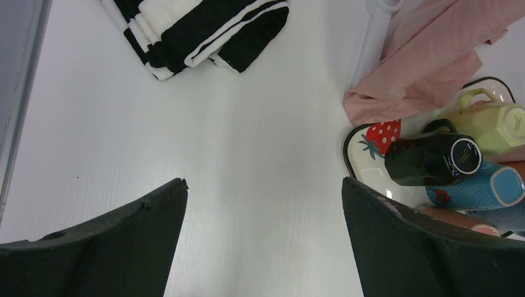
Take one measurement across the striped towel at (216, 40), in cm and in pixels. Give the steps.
Real size ≈ 21.5 cm
Opposite edges: (127, 40), (271, 40)
Size in the image = 271 - 127 = 144 px
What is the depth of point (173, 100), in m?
0.401
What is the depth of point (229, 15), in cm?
36.0
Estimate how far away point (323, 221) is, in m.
0.415
